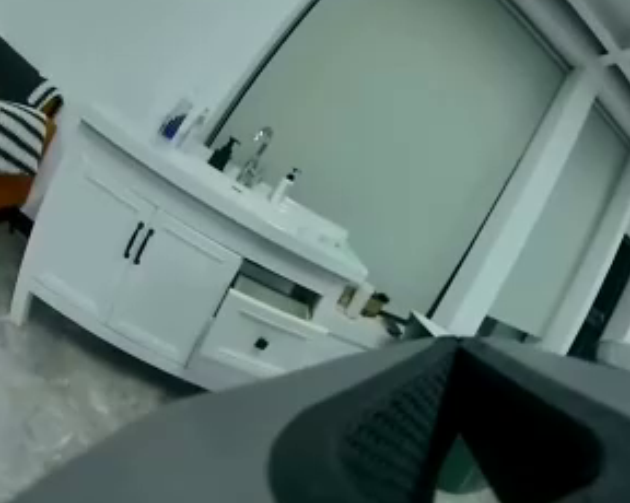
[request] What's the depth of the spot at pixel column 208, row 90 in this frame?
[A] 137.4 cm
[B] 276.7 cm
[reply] [A] 137.4 cm
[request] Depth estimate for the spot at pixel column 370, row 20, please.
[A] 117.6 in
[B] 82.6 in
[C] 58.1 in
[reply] [C] 58.1 in
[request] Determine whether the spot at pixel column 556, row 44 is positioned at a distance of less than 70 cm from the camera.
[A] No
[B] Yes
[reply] [A] No
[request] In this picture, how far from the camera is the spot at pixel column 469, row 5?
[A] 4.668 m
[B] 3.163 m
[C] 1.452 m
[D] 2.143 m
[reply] [C] 1.452 m
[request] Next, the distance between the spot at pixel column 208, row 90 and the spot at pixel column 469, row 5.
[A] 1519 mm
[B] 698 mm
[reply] [A] 1519 mm
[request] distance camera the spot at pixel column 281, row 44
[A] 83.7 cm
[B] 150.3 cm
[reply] [B] 150.3 cm
